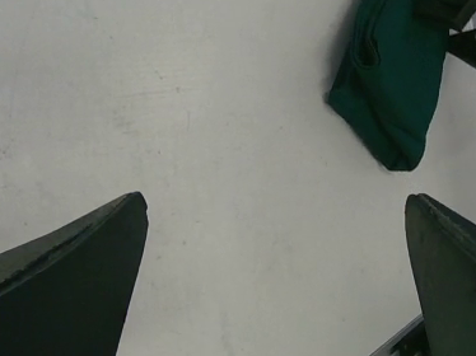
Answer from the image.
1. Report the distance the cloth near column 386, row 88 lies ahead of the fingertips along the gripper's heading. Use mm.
302mm
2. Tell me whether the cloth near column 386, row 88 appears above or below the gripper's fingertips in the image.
Above
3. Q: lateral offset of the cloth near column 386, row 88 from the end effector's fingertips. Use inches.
Right 3.9in
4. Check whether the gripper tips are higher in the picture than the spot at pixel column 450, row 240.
Yes
